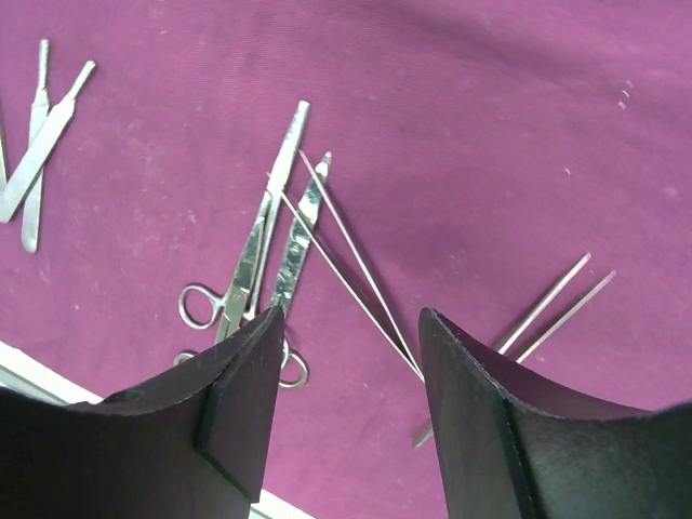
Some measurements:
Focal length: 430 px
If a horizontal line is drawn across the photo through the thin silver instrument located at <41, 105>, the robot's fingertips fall below it.
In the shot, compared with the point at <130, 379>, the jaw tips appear higher.
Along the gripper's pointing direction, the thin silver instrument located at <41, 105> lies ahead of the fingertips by 0.112 m.
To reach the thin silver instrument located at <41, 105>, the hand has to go left.
